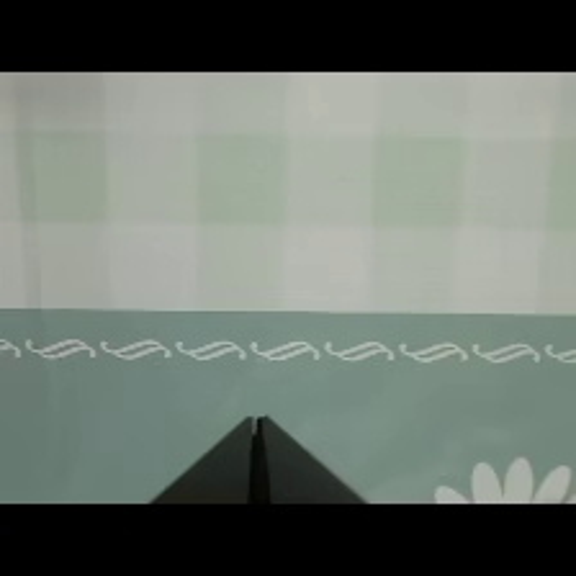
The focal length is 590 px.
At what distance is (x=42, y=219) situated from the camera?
286mm

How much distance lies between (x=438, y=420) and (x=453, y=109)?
157 millimetres

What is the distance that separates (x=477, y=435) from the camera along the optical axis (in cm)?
31.4

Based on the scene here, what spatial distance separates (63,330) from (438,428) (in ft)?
0.66

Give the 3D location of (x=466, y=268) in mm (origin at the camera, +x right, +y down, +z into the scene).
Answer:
(110, -26, 299)

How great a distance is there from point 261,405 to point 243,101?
0.495 ft

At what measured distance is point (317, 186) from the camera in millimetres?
289

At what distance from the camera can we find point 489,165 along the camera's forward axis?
290mm

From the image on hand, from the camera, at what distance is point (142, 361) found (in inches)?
11.88

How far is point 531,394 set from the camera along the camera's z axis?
31.2 centimetres

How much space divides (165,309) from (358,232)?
0.342ft

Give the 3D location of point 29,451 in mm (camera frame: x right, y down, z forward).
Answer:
(-114, 68, 305)

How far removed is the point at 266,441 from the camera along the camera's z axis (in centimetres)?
17.2

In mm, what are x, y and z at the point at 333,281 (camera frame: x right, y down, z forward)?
(42, -20, 298)

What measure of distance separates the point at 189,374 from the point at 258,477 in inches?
5.26

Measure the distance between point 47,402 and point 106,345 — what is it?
0.140 feet

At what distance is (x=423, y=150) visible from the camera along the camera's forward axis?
0.29m

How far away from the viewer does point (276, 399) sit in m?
0.31
